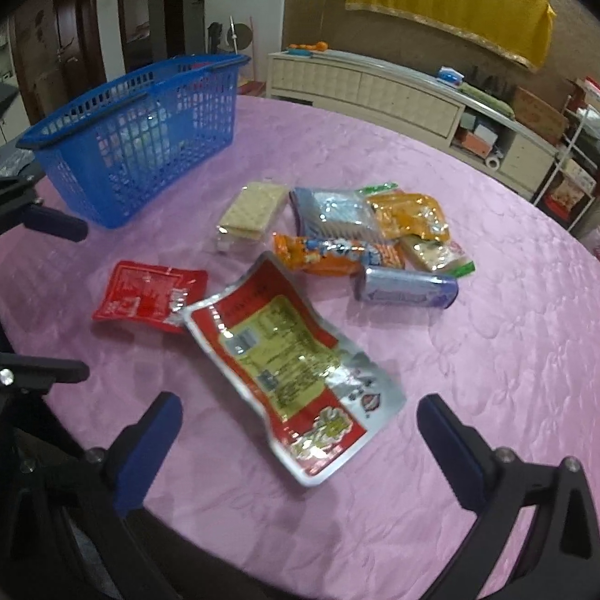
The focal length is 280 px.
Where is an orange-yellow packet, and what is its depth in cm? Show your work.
Location: (319, 257)
Edges: (337, 275), (339, 238)
Size in pixels = sqrt((339 - 337)**2 + (275 - 238)**2) = 37 px
Real size ~ 2.7 cm
Distance = focal length * real size / size in pixels = 280 * 2.7 / 37 = 20.4 cm
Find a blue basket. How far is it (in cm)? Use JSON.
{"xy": [111, 148], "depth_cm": 16.4}
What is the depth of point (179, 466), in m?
0.139
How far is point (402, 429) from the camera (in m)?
0.159
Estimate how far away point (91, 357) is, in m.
0.165
